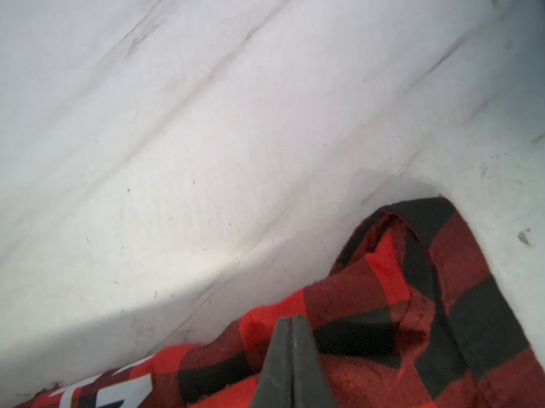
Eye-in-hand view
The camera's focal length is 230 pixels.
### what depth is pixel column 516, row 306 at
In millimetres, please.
124 millimeters.

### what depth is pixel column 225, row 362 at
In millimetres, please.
114 millimeters.

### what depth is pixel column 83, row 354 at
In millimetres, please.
157 millimeters.

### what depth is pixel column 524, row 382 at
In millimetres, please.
108 millimeters.

